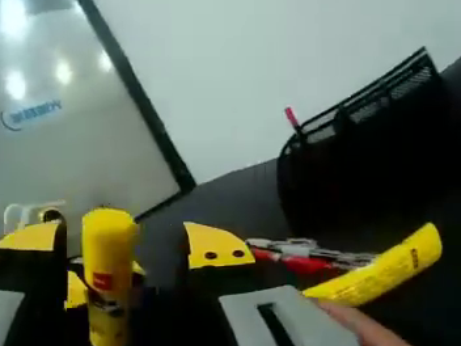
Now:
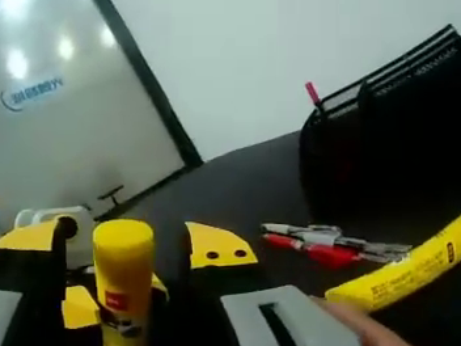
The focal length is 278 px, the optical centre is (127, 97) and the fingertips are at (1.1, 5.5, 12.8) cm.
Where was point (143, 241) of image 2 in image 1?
[130, 226]
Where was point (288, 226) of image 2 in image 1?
[268, 240]
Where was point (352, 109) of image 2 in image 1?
[329, 132]
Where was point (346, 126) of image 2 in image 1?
[324, 148]
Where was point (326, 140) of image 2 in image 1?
[305, 162]
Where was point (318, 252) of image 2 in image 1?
[295, 262]
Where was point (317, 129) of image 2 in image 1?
[296, 152]
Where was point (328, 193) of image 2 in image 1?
[307, 210]
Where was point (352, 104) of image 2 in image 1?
[328, 126]
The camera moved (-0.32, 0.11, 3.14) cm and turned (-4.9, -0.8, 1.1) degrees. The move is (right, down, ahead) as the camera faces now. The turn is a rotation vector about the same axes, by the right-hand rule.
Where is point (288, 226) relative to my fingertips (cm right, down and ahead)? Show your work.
Same point in image 1: (268, 240)
Lens distortion: too large to triangulate
Depth by eye ≈ 24.3 cm
Right of the camera ≈ 17.7 cm
Down from the camera ≈ 14.1 cm
From the fingertips = (right, down, depth) − fingertips = (17.7, 14.1, 24.3) − (1.1, 5.5, 12.8) = (16.6, 8.6, 11.5) cm
Between the fingers? no
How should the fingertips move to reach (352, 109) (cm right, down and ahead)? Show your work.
Same point in image 1: (329, 132)
Lens distortion: too large to triangulate
Depth by eye ≈ 22.3 cm
Right of the camera ≈ 24.0 cm
Down from the camera ≈ 1.3 cm
From the fingertips = (right, down, depth) − fingertips = (24.0, 1.3, 22.3) − (1.1, 5.5, 12.8) = (22.9, -4.2, 9.5) cm
Between the fingers? no
